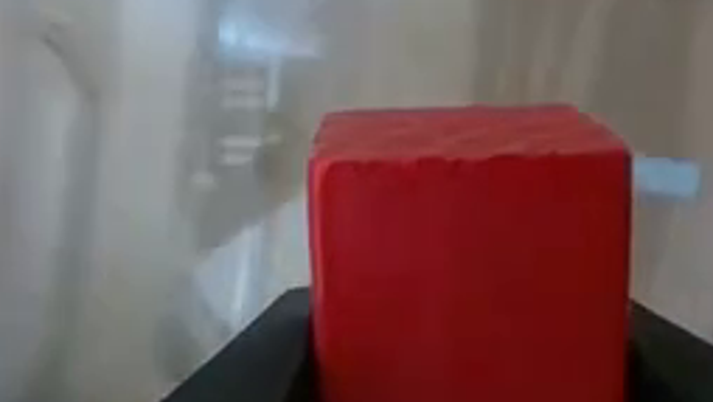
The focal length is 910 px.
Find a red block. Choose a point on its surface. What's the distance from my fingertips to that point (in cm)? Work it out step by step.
Where the fingertips would meet: pixel (446, 336), depth: about 11.0 cm
Red block: pixel (470, 198), depth: about 7.9 cm
Forward = object depth - fingertip depth = 7.9 - 11.0 = -3.1 cm
Right of the fingertips: about -0.1 cm
Down from the fingertips: about -1.7 cm
Total distance = sqrt(forward^2 + right^2 + down^2) = sqrt((-3.1)^2 + (-0.1)^2 + (-1.7)^2) = 3.5 cm
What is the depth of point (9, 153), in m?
0.245
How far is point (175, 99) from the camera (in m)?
0.243
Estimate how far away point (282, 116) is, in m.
0.245
